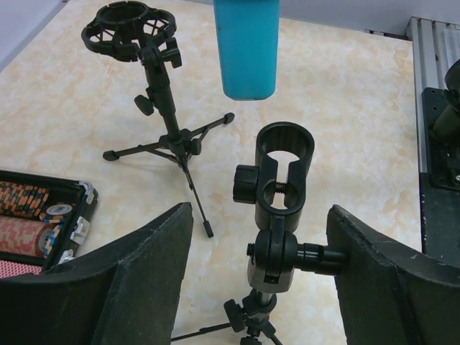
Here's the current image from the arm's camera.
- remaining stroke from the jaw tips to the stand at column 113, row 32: 24cm
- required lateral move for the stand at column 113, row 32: left
